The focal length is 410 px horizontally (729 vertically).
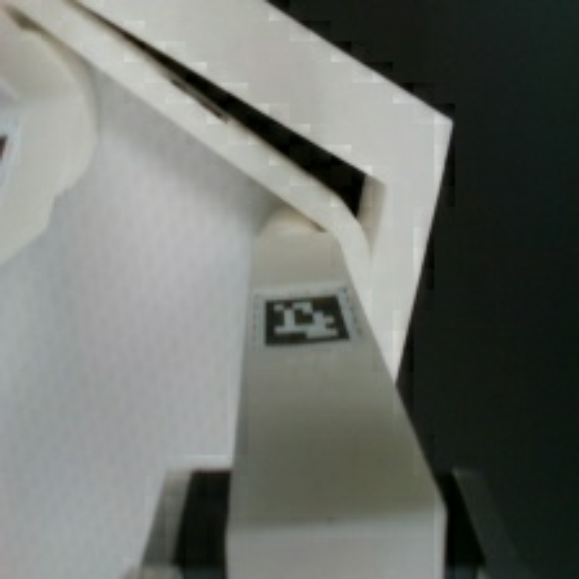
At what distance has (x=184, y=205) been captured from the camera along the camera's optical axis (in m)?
0.18

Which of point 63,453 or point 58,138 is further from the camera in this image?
point 63,453

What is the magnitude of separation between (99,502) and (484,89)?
208mm

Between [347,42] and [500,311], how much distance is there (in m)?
0.11

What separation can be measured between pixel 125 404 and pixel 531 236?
197 millimetres

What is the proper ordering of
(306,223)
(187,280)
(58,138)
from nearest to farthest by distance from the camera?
(58,138) → (306,223) → (187,280)

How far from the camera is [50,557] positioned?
19.6cm

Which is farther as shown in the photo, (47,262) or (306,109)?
(47,262)

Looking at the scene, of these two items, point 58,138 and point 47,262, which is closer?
point 58,138

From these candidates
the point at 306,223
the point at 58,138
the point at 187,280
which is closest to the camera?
the point at 58,138

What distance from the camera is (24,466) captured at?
0.19 m

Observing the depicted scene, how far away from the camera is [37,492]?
191 millimetres

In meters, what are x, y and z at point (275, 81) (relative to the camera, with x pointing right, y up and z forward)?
(-0.007, 0.042, 0.149)

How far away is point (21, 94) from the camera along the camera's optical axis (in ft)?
0.36

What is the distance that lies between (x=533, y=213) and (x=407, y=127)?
8.3cm

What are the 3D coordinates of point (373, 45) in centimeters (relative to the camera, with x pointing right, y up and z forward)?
(3.4, 5.8, 17.6)

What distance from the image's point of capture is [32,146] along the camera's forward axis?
119 mm

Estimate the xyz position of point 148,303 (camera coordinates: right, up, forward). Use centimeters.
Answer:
(-6.5, -0.5, 18.3)

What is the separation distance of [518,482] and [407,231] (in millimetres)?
117

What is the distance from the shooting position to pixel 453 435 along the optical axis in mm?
210

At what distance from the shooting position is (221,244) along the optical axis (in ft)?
0.60

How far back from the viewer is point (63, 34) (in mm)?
141

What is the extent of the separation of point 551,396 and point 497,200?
0.228 feet
